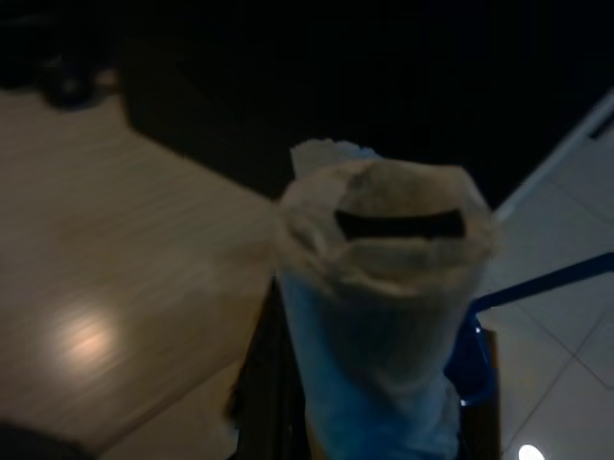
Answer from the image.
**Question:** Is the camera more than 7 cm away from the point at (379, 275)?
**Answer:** Yes.

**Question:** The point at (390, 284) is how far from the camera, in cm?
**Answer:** 10.7 cm.

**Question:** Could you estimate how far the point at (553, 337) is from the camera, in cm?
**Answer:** 85.9 cm, roughly.

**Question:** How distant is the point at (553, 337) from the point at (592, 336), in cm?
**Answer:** Somewhere around 9.4 cm.

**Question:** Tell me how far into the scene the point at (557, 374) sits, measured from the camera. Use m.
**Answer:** Estimated at 0.815 m.

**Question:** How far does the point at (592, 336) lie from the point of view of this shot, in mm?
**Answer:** The depth is 871 mm.

